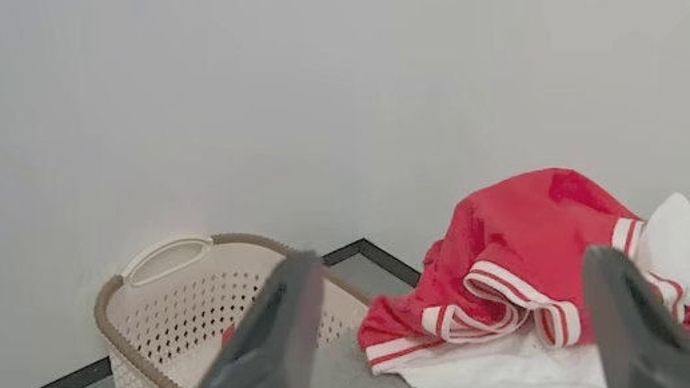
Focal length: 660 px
(1) Depth of the basket at <178, 310> from the viewer? Give it in metres. A rough figure will do.
Solution: Approx. 0.80 meters.
(2) What is the distance between the camera and the spot at <599, 207>? Give it in metres. A rough figure will do.
Solution: Approx. 0.42 meters.
(3) what is the distance from camera to the spot at <238, 122> minus the distance to the garment at <525, 242>
Give it in metres. A rough figure will do.
Solution: Approx. 0.38 meters.
(4) Camera-to-spot at <126, 234> range? Give it in metres. A rough figure will do.
Solution: Approx. 0.74 meters.
(5) I need the actual distance from the basket at <178, 310> to the garment at <525, 242>, not the on-screen one. Give it in metres. A rough figure will do.
Solution: Approx. 0.52 meters.
(6) How far off is the spot at <606, 30> from whoever took this picture? Give it in metres. A rough figure will do.
Solution: Approx. 0.68 meters.
(7) How far does the camera sit from the spot at <55, 351>? Give it in metres. A rough figure will do.
Solution: Approx. 0.74 meters.
(8) If you stretched a string from the spot at <574, 18> straight to the spot at <238, 122>, how long would it be? Give it in metres. A rough figure will do.
Solution: Approx. 0.40 meters.
